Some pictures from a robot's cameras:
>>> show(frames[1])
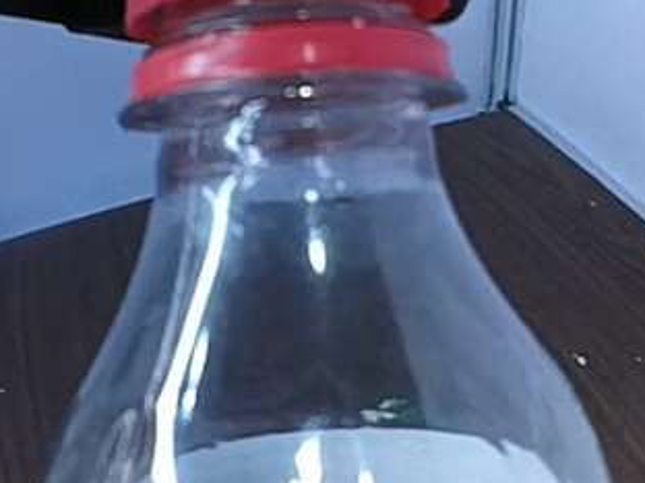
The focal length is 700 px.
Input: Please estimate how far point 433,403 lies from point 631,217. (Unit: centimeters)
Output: 65.7 centimeters.
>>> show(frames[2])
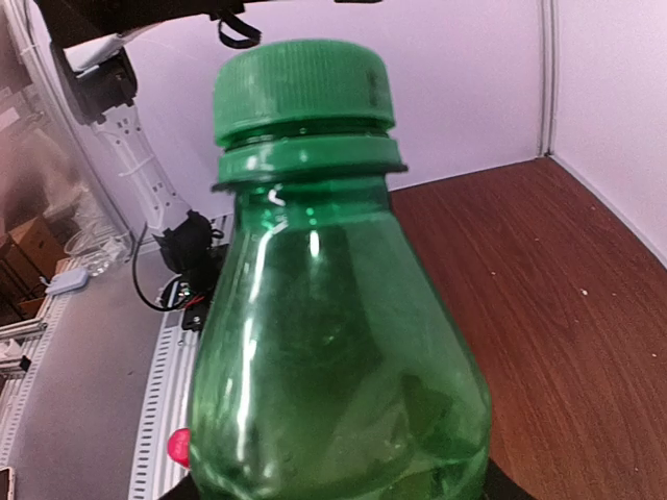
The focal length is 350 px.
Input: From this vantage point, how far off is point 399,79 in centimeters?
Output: 60.6 centimeters.
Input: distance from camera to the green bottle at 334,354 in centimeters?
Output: 5.3 centimeters.
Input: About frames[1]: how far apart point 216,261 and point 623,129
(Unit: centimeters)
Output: 70.6 centimeters.
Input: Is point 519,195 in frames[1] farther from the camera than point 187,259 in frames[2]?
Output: Yes.
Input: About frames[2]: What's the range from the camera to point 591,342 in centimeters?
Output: 35.8 centimeters.
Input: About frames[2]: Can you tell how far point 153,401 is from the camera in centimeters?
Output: 43.0 centimeters.
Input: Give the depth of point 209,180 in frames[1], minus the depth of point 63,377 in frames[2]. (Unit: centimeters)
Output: -42.2 centimeters.
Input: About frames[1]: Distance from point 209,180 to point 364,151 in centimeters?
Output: 1.5 centimeters.
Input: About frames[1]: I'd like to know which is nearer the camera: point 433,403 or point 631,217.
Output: Point 433,403.
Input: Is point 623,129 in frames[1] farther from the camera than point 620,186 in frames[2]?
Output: Yes.
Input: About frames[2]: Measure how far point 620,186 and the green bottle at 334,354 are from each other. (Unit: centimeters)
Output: 70.4 centimeters.
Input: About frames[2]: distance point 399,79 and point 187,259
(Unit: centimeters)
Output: 49.1 centimeters.
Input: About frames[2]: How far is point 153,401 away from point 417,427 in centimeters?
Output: 50.8 centimeters.
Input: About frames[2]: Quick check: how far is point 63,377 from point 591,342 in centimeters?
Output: 84.9 centimeters.
